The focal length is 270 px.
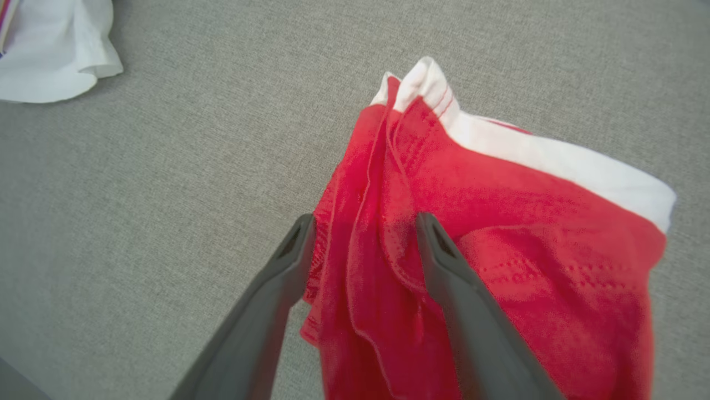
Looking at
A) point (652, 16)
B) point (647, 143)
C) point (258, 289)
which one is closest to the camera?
point (258, 289)

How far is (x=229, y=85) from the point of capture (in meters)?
0.183

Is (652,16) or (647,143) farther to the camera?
(652,16)

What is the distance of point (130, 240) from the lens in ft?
0.578

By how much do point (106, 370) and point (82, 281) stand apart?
0.205 feet

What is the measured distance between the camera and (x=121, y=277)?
0.574 feet

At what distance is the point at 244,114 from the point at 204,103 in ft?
0.099

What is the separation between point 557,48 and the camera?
6.85 inches

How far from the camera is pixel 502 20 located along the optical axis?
18.0 cm

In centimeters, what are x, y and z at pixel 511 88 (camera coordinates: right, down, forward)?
(9.8, -6.9, 16.9)

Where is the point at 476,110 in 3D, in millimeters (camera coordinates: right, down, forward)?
(75, -54, 167)

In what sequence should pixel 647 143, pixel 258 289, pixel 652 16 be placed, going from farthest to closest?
pixel 652 16, pixel 647 143, pixel 258 289

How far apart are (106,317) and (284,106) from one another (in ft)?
0.601

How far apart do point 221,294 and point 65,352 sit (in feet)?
0.445

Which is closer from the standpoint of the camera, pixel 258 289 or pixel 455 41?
pixel 258 289

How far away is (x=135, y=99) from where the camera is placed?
0.188 metres

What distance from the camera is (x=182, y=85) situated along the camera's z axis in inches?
7.32

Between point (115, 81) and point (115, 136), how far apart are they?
0.043 meters

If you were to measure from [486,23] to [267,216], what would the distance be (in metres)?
0.192

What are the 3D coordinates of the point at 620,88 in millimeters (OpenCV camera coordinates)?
(169, -70, 166)

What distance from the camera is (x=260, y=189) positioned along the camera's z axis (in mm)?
170

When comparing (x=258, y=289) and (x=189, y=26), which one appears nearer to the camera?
(x=258, y=289)

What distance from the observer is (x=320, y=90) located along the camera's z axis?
6.95 inches
